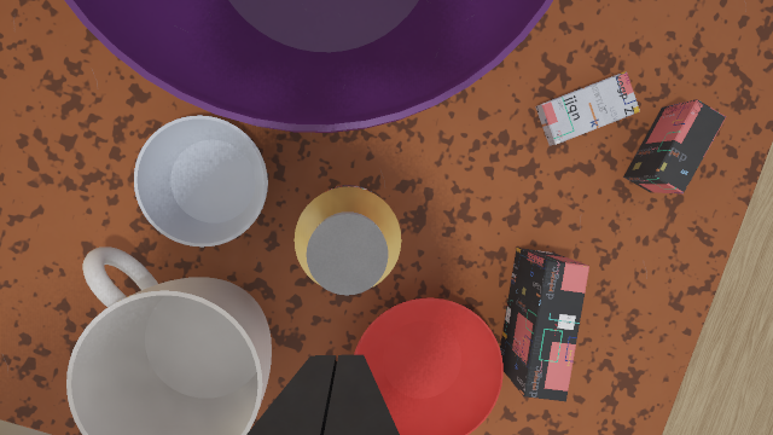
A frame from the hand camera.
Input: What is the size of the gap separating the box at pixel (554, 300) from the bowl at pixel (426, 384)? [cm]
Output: about 0.4 centimeters
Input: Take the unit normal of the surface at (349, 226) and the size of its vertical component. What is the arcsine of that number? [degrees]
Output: about 90°
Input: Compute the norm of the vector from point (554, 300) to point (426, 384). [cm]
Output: about 10.8 centimeters
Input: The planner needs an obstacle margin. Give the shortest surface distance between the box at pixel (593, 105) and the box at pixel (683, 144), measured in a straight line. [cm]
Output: about 1.6 centimeters
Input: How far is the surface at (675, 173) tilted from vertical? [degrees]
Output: about 90°
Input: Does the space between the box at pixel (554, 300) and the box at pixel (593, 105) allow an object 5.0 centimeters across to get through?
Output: yes
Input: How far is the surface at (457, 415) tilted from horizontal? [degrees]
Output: about 50°
